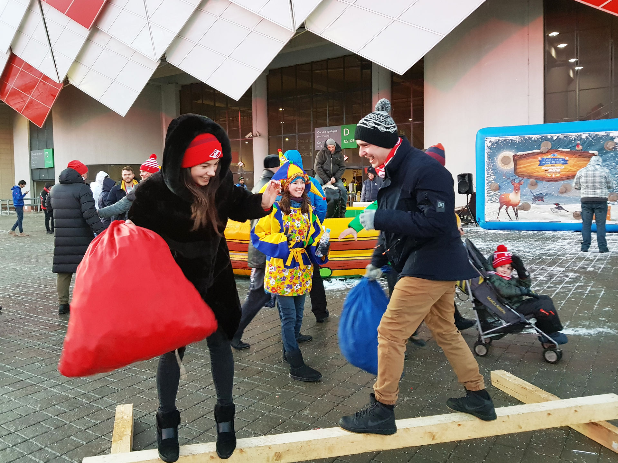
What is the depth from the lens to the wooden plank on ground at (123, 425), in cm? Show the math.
Edges: (125, 404), (121, 452)
Actual size parallel to the image plane ≈ 29.6 cm
Size in pixels = sqrt((125 - 121)^2 + (452 - 404)^2) = 48 px
Focal length ≈ 480 px
Distance from the camera = focal length * actual size / size in pixels = 480 * 29.6 / 48 = 296.0 cm
